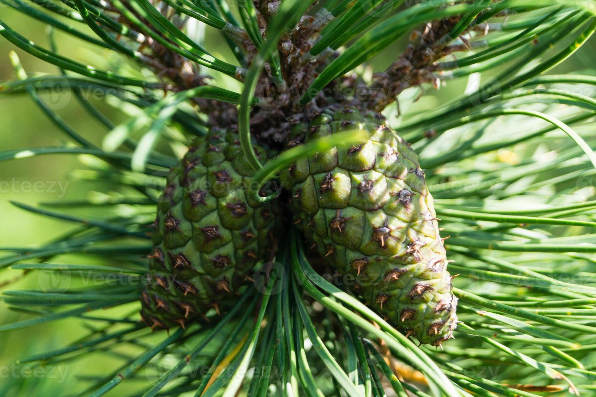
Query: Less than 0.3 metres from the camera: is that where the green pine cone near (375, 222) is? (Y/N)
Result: Y
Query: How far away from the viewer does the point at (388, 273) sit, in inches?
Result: about 5.0 inches
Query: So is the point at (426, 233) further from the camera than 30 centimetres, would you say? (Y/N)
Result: N
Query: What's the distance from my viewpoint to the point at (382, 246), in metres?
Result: about 0.126 metres
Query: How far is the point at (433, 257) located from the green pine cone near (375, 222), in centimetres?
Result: about 1.4 centimetres
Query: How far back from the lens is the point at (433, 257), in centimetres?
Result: about 12.8 centimetres
